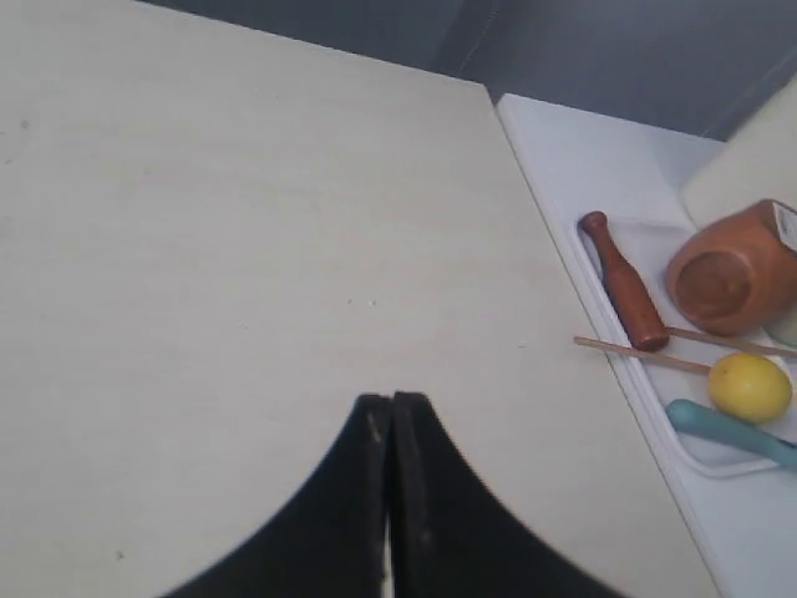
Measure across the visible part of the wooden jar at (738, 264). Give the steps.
Real size ≈ 9.4 cm
Edges: (715, 223), (769, 320)
Size in the image = √((769 - 715)² + (320 - 223)²) = 111 px
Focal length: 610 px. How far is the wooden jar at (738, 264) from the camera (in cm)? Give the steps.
Distance = focal length × real size / size in the image = 610 × 9.4 / 111 = 51.7 cm
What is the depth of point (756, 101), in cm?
138.5
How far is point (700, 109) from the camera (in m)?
1.354
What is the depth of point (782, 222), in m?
0.526
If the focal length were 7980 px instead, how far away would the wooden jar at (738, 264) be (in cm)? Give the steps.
Distance = focal length × real size / size in the image = 7980 × 9.4 / 111 = 675.8 cm
